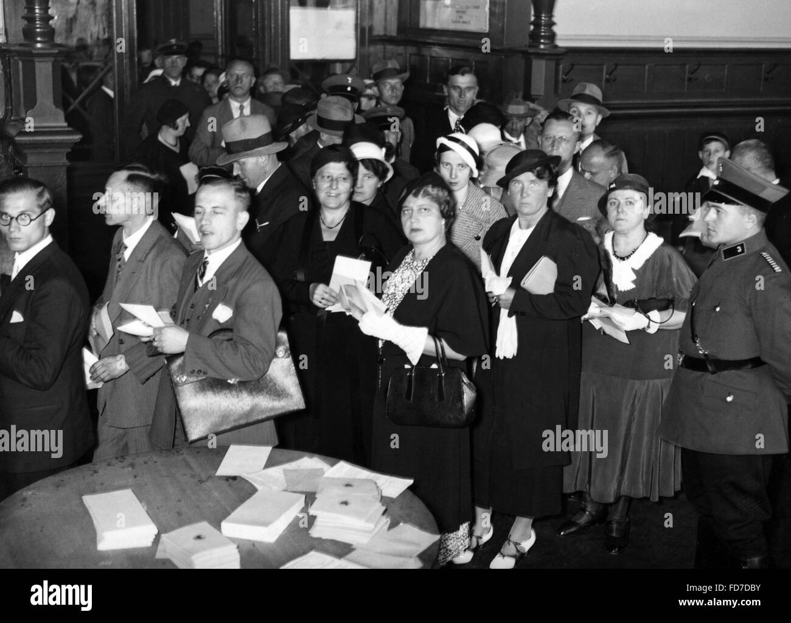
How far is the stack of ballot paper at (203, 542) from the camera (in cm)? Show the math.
Opposite edges: (155, 554), (239, 553)
Actual size ≈ 22.4 cm
Size in the image = √((239 − 155)² + (554 − 553)²) = 84 px
Focal length ≈ 970 px
Depth = focal length × actual size / size in the image = 970 × 22.4 / 84 = 258.7 cm
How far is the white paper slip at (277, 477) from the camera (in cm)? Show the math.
Opposite edges: (254, 486), (329, 463)
Actual size ≈ 24.9 cm
Size in the image = √((329 − 254)² + (486 − 463)²) = 78 px
Depth = focal length × actual size / size in the image = 970 × 24.9 / 78 = 309.7 cm
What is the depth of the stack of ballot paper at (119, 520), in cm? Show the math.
Opposite edges: (82, 497), (152, 544)
Actual size ≈ 23.5 cm
Size in the image = √((152 − 82)² + (544 − 497)²) = 84 px
Depth = focal length × actual size / size in the image = 970 × 23.5 / 84 = 271.4 cm
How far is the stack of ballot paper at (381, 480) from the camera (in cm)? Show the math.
Opposite edges: (328, 469), (405, 490)
Actual size ≈ 25.5 cm
Size in the image = √((405 − 328)² + (490 − 469)²) = 80 px
Depth = focal length × actual size / size in the image = 970 × 25.5 / 80 = 309.2 cm
